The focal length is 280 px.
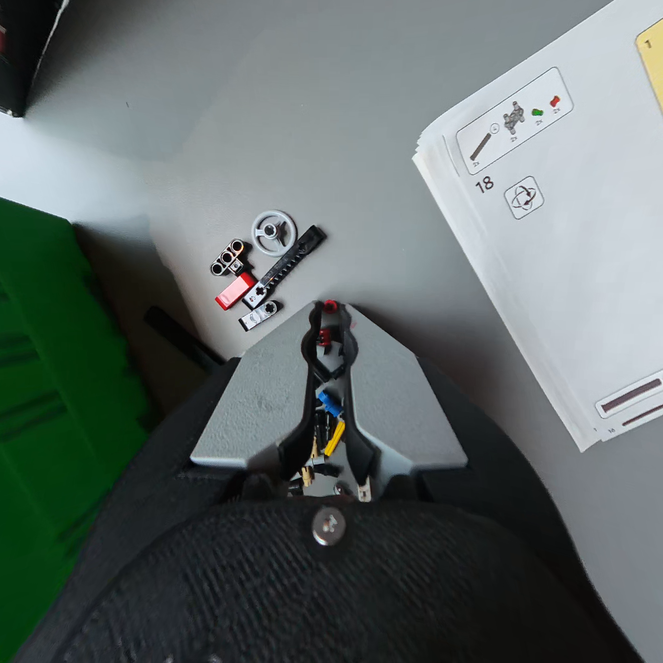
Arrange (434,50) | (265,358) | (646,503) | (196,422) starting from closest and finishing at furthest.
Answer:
(196,422)
(265,358)
(434,50)
(646,503)

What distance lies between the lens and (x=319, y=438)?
0.535 feet

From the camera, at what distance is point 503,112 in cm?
13.4

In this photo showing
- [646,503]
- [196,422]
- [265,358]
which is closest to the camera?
[196,422]

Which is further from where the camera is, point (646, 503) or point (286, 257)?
point (646, 503)

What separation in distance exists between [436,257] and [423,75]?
3.36 inches

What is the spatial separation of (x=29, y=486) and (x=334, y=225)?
157 millimetres

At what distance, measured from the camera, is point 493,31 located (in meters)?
0.129

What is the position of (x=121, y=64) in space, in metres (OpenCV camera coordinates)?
(-0.103, -0.131, 0.136)

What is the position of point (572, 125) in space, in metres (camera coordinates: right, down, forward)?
(0.116, -0.099, 0.134)

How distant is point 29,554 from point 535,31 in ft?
0.924

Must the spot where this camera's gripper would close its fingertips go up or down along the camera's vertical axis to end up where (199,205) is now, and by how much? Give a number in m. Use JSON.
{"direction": "up", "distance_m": 0.052}

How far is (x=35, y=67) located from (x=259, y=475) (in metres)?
0.218

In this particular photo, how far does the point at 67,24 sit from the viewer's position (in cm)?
13.3

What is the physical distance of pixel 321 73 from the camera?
13.5 centimetres

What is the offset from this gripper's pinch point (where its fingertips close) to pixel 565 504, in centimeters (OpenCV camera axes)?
(14.4, 12.1, 1.9)

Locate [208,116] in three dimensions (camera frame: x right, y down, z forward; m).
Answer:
(-0.062, -0.108, 0.139)

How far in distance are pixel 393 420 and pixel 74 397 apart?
131 mm

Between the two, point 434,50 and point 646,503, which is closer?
point 434,50

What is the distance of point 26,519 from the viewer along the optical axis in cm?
8.8

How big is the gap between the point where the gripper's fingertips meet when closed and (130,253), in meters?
0.113

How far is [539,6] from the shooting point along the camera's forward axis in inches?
4.98

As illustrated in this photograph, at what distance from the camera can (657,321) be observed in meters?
0.148

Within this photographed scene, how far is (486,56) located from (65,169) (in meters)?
0.217

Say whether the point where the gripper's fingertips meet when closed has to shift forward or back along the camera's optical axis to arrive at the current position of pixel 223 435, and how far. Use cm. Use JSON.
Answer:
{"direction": "back", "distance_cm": 8.2}

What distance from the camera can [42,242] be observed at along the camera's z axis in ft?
0.416

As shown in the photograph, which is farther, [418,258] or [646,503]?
[646,503]
